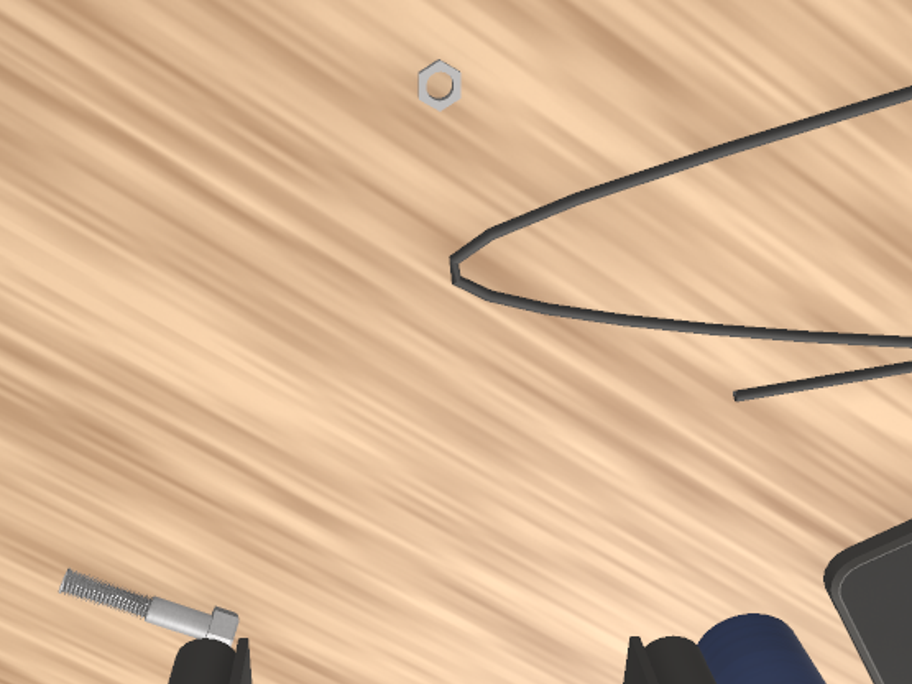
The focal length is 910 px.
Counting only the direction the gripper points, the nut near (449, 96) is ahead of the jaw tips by 10.2 cm.
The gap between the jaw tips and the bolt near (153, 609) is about 14.0 cm.
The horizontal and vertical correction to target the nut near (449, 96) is 0.7 cm right and 7.8 cm up.
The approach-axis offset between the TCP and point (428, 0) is 10.7 cm.
